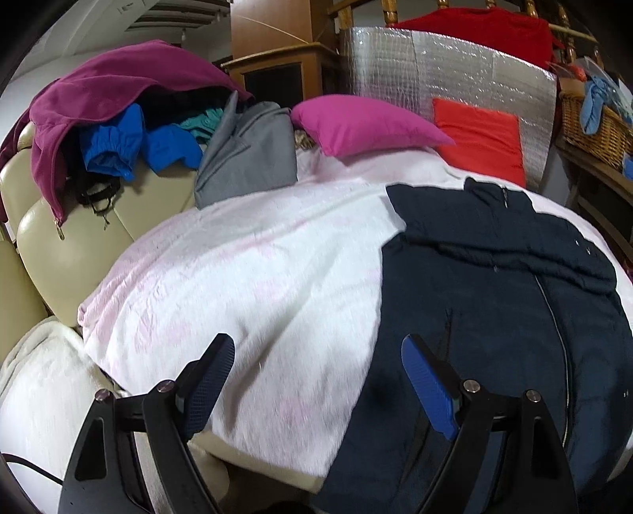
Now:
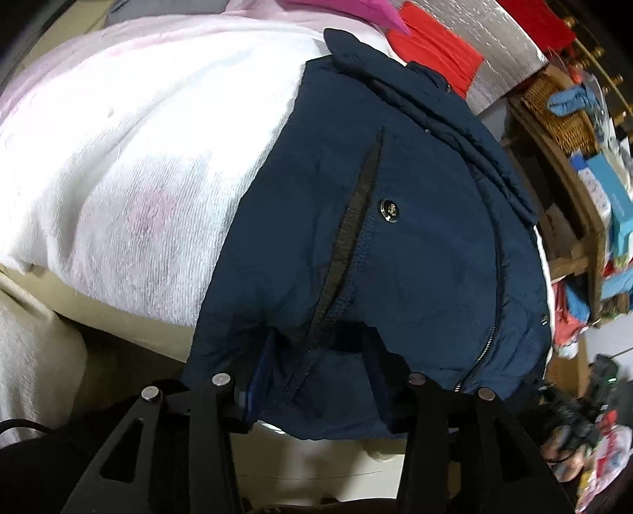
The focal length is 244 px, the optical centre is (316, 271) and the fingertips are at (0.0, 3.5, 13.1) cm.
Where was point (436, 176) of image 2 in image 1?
[500, 335]
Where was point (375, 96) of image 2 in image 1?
[443, 258]
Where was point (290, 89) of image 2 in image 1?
[375, 289]
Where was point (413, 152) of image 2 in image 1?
[477, 320]
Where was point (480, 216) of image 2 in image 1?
[549, 344]
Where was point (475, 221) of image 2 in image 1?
[543, 353]
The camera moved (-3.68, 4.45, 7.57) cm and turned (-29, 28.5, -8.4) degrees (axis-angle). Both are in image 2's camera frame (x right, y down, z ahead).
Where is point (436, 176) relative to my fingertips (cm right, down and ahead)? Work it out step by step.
Same point in image 1: (500, 335)
Lens distortion: too large to triangulate
Estimated depth: about 17.7 cm
Right of the camera: about 10.2 cm
Down from the camera: about -8.0 cm
Offset = (right, down, depth) - fingertips = (10.2, -8.0, 17.7) - (0.0, 3.5, 13.1) = (10.2, -11.5, 4.6) cm
If I closed now, would that point be between the fingertips? no
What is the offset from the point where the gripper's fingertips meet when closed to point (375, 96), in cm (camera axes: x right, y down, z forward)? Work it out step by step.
Same point in image 1: (443, 258)
Lens distortion: large, but it mostly cancels out here
With the camera's turn undone = (443, 258) rotated by (29, -28.5, 8.4) degrees = (328, 139)
Shift in x = 328 - 375 = -47 px
Pixels from centre = 328 - 316 = 12 px
Depth = (focal length * move right - pixels from centre * move ahead) / shift = (244 * (-3.68) - 12 * 7.57) / (-47) = (-897.92 - 90.84) / (-47) = -988.76 / (-47) = 21.0 cm
Right of the camera: about 6.4 cm
Down from the camera: about -19.2 cm
Offset = (right, down, depth) - fingertips = (6.4, -19.2, 21.0) - (0.0, 3.5, 13.1) = (6.4, -22.7, 7.9) cm
If I closed now, would that point be between the fingertips? no
